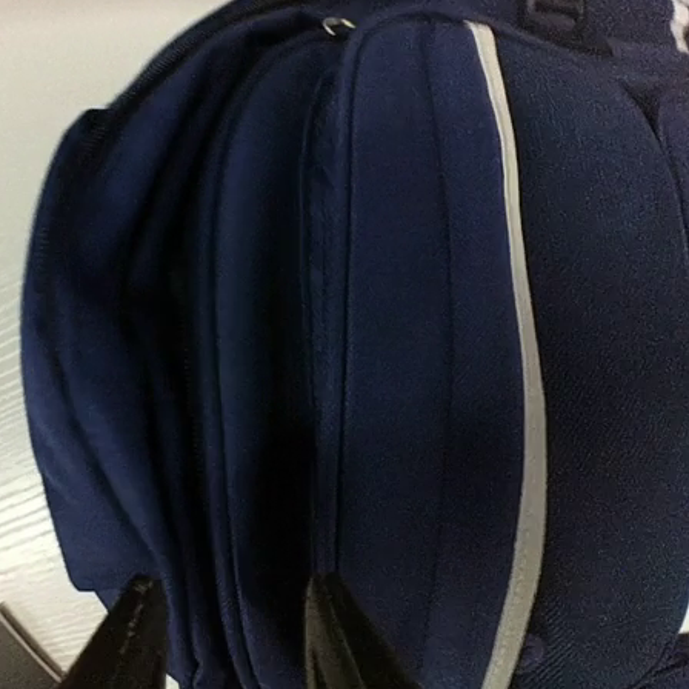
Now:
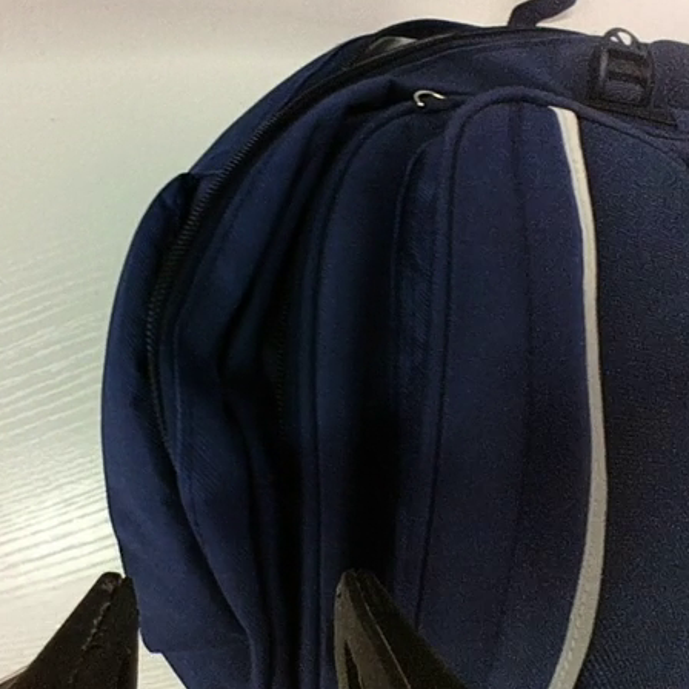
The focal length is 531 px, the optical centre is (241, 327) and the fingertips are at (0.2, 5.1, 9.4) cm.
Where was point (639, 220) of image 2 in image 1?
[569, 141]
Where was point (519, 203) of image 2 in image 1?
[429, 117]
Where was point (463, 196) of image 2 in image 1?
[366, 108]
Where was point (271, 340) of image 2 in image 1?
[178, 262]
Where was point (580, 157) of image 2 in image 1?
[498, 73]
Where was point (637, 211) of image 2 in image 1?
[566, 131]
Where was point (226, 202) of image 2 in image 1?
[122, 125]
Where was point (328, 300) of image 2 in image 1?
[228, 216]
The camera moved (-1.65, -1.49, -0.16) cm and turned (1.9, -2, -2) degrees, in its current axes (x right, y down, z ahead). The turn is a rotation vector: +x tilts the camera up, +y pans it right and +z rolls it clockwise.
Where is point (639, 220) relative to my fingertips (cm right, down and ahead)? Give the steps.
Same point in image 1: (569, 141)
Lens distortion: too large to triangulate
Depth ~ 13.0 cm
Right of the camera ~ 12.3 cm
Down from the camera ~ -3.3 cm
From the fingertips = (right, down, depth) - fingertips = (12.3, -3.3, 13.0) - (0.2, 5.1, 9.4) = (12.1, -8.4, 3.6) cm
Between the fingers? no
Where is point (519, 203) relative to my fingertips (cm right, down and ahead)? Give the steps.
Same point in image 1: (429, 117)
Lens distortion: too large to triangulate
Depth ~ 13.4 cm
Right of the camera ~ 7.9 cm
Down from the camera ~ -3.5 cm
From the fingertips = (right, down, depth) - fingertips = (7.9, -3.5, 13.4) - (0.2, 5.1, 9.4) = (7.7, -8.6, 4.0) cm
Between the fingers? no
